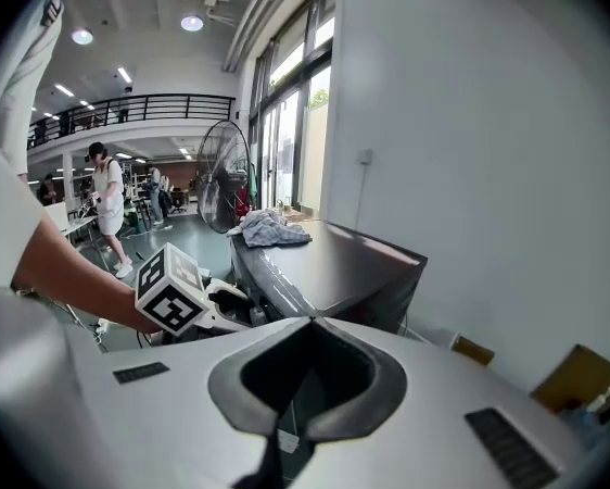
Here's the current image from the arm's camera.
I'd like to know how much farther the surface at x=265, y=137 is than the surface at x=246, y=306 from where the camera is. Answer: 2.61 m
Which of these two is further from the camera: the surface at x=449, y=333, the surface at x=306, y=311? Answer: the surface at x=449, y=333
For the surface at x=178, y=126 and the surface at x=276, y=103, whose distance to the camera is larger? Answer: the surface at x=178, y=126
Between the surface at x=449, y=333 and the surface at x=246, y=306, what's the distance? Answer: 0.94 m
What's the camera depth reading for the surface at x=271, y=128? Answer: 2.56 m
